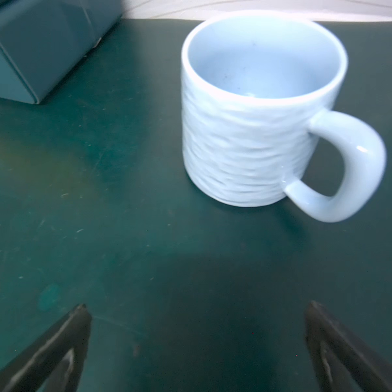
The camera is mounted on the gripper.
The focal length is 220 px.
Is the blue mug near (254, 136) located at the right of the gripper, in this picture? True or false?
true
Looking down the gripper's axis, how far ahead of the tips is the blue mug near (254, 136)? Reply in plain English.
58 mm along the approach axis.
